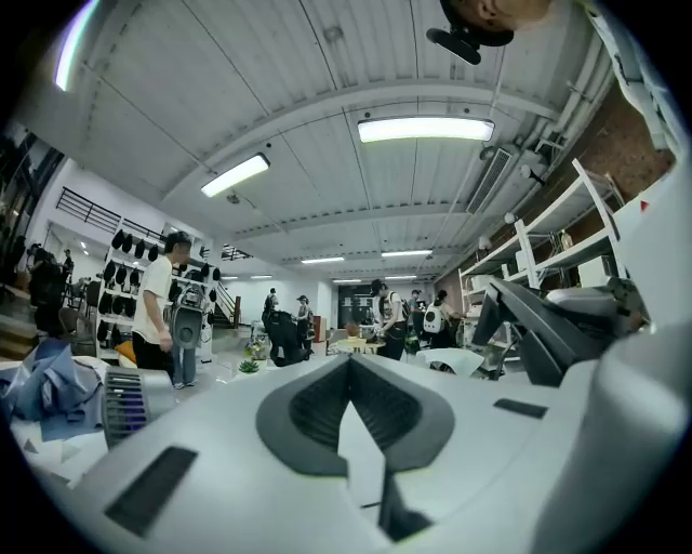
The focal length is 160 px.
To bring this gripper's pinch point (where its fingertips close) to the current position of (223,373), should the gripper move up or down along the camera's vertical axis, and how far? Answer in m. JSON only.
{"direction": "down", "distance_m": 1.482}

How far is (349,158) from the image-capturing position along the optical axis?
178.8 cm

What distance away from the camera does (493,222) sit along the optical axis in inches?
109.47

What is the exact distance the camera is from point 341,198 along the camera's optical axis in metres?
2.557

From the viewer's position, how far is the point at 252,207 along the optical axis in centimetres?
235.2

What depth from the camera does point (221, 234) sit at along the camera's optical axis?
3262 millimetres

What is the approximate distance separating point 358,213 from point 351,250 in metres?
1.860

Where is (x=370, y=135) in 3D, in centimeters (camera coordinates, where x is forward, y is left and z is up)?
(116.8, -19.3, 124.2)

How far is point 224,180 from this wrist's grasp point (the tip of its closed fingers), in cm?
245.2

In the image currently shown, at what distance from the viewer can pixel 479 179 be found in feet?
6.016

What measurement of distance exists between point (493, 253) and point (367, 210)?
217.2 centimetres

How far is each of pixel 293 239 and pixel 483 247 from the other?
13.325ft

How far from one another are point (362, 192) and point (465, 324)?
316.1 cm

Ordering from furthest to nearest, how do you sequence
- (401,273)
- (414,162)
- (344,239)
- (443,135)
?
(401,273) > (344,239) > (414,162) > (443,135)

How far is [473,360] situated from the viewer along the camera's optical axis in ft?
3.894

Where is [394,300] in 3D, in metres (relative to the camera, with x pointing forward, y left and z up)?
(2.098, -0.602, -0.308)

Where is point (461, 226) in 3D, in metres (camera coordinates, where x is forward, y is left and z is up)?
(3.182, -2.543, 1.136)

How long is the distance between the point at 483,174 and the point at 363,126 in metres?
1.960

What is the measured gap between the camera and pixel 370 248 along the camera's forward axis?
4.514 meters

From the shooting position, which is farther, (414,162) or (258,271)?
(258,271)

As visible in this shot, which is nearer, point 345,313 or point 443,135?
point 443,135

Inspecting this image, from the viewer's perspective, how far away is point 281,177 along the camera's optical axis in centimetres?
205.6

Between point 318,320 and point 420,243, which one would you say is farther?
point 318,320

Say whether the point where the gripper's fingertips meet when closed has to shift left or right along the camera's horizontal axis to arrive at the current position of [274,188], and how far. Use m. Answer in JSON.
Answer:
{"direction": "left", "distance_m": 1.169}

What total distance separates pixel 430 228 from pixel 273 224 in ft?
11.436

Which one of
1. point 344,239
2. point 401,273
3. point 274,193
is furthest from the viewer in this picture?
point 401,273

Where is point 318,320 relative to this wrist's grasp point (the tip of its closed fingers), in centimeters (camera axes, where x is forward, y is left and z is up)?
(473.5, 92.0, -128.7)
